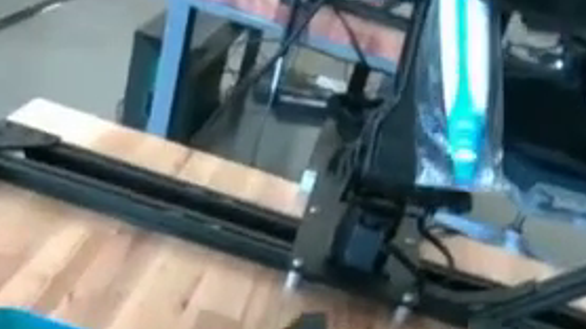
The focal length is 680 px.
Input: I need to know which is nearer the camera, pixel (241,47) or pixel (72,298).
Output: Pixel (72,298).
Input: Can you tell me whether pixel (538,197) or pixel (157,306) is closer to the camera?
Output: Pixel (157,306).
Input: Is pixel (317,296) less than 100 centimetres out from the lens? Write 1 for yes and 0 for no.
Output: 1
Input: Could you estimate how far pixel (36,235) is from the camera? [centimetres]
Output: 60.2 centimetres.
Input: Along the viewing direction, how far away is pixel (475,313)? [centimetres]
Output: 63.3 centimetres.
